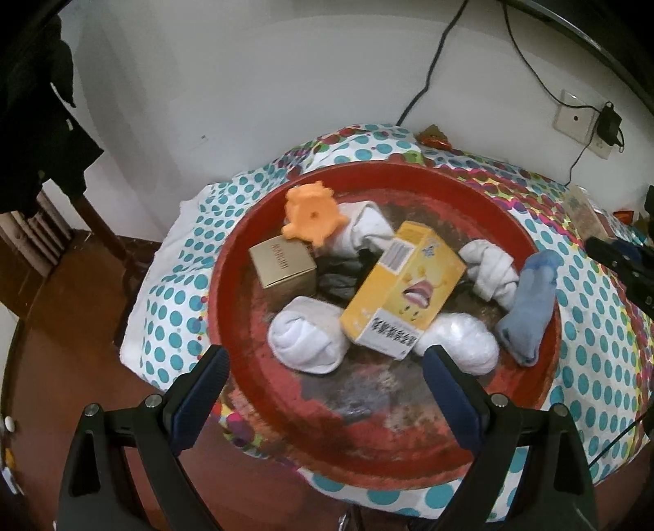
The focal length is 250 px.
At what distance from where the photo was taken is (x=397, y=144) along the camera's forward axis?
33.6 cm

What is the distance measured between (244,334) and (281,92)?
0.44m

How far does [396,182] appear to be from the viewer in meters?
0.30

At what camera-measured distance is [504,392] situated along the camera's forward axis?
161 millimetres

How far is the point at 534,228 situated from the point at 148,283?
68.3 cm

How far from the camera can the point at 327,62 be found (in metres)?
0.31

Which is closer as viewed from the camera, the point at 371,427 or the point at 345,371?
the point at 371,427

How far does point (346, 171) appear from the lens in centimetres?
28.6

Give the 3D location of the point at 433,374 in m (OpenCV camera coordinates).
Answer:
(0.045, 0.041, 0.093)

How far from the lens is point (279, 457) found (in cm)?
15.6

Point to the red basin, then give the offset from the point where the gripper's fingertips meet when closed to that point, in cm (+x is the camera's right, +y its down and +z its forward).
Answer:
[384, 445], offset (4.4, 9.1, 2.3)

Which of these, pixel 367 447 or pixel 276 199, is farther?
pixel 276 199

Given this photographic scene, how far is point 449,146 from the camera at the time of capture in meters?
0.36

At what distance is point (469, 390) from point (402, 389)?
0.12m

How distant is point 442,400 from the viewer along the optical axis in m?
0.08

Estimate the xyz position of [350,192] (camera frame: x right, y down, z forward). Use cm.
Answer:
(3.1, -10.6, 30.5)

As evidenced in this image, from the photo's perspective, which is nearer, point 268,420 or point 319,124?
point 268,420

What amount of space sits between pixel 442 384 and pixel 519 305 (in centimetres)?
13.6
